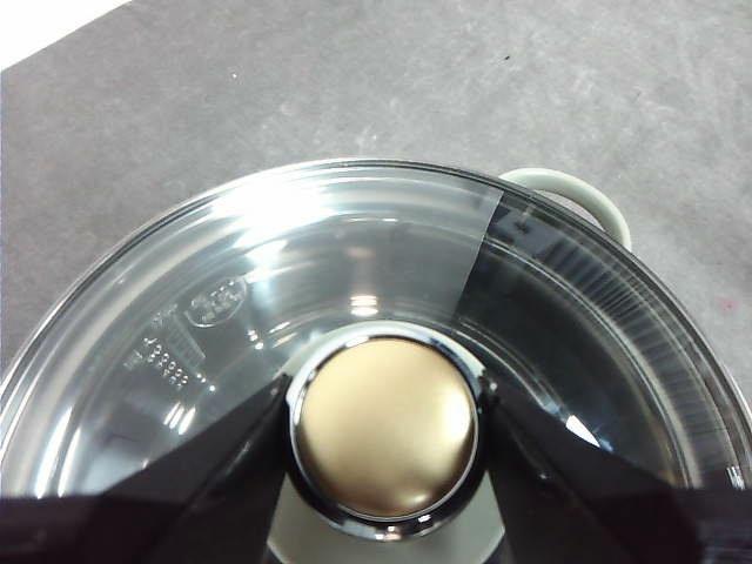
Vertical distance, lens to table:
31 centimeters
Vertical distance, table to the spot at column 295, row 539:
18 centimeters
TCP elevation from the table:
18 centimeters
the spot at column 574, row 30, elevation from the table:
0 centimeters
